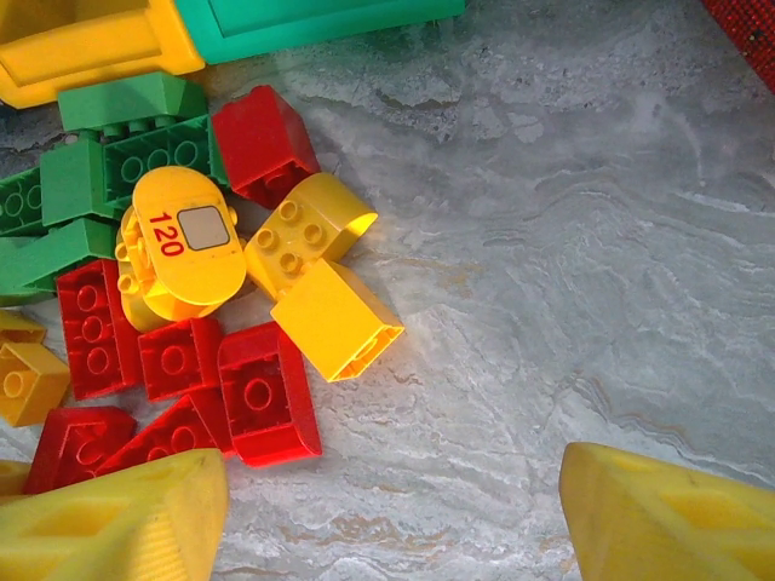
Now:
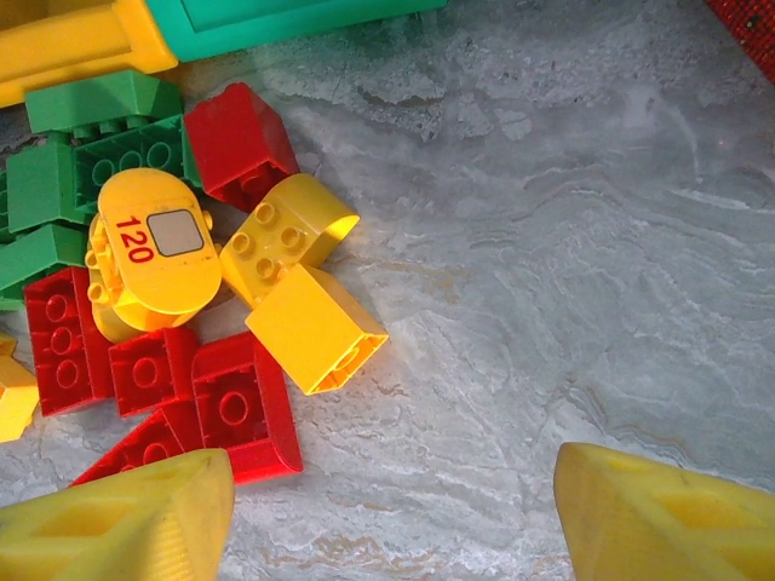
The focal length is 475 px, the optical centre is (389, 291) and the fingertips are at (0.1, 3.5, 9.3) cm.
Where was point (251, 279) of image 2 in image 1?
[275, 272]
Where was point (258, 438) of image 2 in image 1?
[281, 423]
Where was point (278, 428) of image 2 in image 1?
[300, 414]
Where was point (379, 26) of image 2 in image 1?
[397, 31]
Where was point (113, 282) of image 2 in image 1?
[144, 274]
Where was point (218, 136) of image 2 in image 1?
[245, 136]
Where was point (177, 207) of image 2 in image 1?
[205, 203]
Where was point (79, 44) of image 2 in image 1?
[110, 46]
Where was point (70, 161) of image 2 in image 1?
[101, 158]
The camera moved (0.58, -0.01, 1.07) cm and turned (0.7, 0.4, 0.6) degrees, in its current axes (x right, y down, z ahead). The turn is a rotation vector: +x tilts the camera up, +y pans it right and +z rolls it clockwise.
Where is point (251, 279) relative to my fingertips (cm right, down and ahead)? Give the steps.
Match in image 1: (275, 272)
Lens distortion: small, but there's too little parallax to triangulate reliably
Estimated depth ≈ 19.6 cm
Right of the camera = (x − centre x) × depth / focal length = (251 − 389) × 19.6 / 475 = -5.7 cm
Down from the camera = (y − centre y) × depth / focal length = (279 − 291) × 19.6 / 475 = -0.5 cm
From the fingertips = (right, down, depth) − fingertips = (-5.7, -0.5, 19.6) − (0.1, 3.5, 9.3) = (-5.8, -4.0, 10.3) cm
Between the fingers? no
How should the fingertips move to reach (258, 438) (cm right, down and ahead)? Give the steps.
Match in image 1: (281, 423)
Lens distortion: small
Without the rotation = (281, 423) rotated by (-0.7, -0.4, -0.6) degrees = (279, 431)
Parallax in x = 279 − 258 = 21 px
Pixels from centre = 279 − 389 = -110 px
Depth = (focal length × move right − pixels from centre × move ahead) / parallax = (475 × 0.58 − (-110) × 1.07) / 21 = (275.5 − (-117.7)) / 21 = 393.2 / 21 = 18.7 cm
Right of the camera = (x − centre x) × depth / focal length = (258 − 389) × 18.7 / 475 = -5.2 cm
Down from the camera = (y − centre y) × depth / focal length = (438 − 291) × 18.7 / 475 = 5.8 cm
From the fingertips = (right, down, depth) − fingertips = (-5.2, 5.8, 18.7) − (0.1, 3.5, 9.3) = (-5.3, 2.3, 9.4) cm
Between the fingers? no
